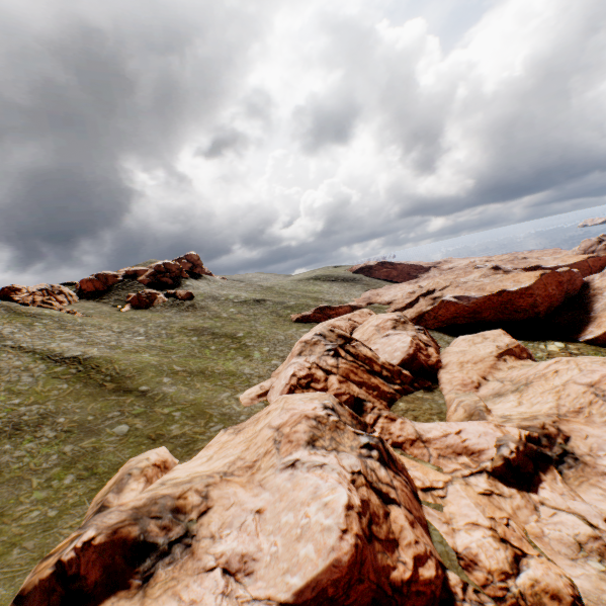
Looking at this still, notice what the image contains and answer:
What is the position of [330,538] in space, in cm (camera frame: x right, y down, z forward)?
(114, 992, 1359)

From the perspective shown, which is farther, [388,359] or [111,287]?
[111,287]

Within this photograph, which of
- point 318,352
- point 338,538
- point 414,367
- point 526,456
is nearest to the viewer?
point 338,538

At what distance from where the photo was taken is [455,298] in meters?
60.6

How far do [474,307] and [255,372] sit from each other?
4316cm

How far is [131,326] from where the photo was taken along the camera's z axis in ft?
178

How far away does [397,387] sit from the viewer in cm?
3653

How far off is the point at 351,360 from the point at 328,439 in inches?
636

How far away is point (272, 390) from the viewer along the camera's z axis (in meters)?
35.4

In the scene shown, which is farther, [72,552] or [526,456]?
[526,456]

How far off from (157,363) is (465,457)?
33630mm

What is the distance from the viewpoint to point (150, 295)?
6640 centimetres

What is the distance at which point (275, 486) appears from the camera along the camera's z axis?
17862 mm

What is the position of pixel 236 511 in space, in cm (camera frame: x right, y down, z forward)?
(-361, 1129, 1742)

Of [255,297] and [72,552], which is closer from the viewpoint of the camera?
[72,552]

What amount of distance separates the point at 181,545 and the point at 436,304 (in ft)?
181

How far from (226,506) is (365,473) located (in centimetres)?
802

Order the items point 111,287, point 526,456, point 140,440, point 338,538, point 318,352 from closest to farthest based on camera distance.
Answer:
point 338,538 < point 526,456 < point 140,440 < point 318,352 < point 111,287

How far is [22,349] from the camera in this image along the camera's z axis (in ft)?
123

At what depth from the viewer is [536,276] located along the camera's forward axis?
61.5 metres

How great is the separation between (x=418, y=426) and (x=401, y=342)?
14.4m

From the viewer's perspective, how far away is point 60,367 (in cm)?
3510

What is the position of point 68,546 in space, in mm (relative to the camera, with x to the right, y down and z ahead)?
(-11142, 11606, 15170)
